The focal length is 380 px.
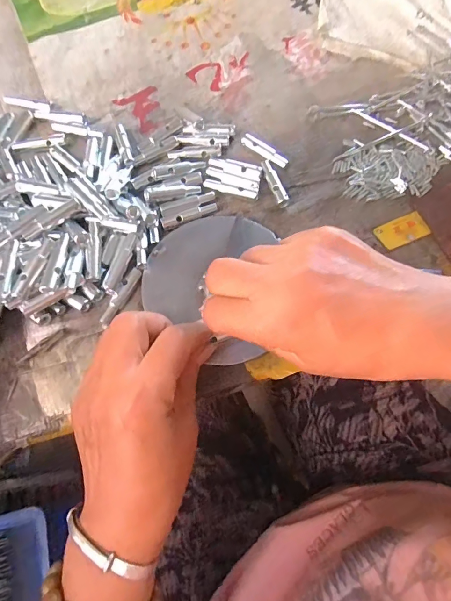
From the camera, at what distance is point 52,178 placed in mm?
346

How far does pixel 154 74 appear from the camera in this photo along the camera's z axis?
400 millimetres

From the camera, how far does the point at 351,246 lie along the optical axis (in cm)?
20.7

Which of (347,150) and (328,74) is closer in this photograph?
(347,150)

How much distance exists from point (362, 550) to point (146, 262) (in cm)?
27.2

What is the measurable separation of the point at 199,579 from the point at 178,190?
0.387 meters

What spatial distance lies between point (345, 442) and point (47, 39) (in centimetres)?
56.7

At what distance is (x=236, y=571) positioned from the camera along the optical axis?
354 mm

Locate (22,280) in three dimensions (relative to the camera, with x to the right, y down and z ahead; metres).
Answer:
(-0.152, -0.015, 0.281)

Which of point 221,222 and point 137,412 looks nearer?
point 137,412

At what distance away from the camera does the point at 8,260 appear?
0.293m

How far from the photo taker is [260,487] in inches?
16.57

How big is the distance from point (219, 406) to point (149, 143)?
0.301 metres

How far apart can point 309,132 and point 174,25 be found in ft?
0.683

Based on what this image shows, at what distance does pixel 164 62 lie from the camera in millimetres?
406

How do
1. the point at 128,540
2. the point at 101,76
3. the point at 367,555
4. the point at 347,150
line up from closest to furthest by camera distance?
1. the point at 128,540
2. the point at 367,555
3. the point at 347,150
4. the point at 101,76

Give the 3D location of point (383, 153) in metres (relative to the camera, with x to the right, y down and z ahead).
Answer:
(0.150, -0.139, 0.356)

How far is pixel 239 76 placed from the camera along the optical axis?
1.302ft

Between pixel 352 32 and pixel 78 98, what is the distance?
306mm

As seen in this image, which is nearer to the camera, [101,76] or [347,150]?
[347,150]

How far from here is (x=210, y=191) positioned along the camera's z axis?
34.1 centimetres

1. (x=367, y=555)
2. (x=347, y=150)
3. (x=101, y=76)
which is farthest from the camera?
(x=101, y=76)

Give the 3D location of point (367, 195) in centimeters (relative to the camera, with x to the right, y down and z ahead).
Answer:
(12.9, -9.6, 34.2)
